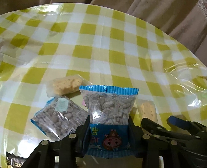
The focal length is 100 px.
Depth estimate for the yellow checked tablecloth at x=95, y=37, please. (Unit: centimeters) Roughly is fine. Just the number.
31

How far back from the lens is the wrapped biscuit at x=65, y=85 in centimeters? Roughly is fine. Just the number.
17

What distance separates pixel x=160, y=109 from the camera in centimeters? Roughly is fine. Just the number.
21

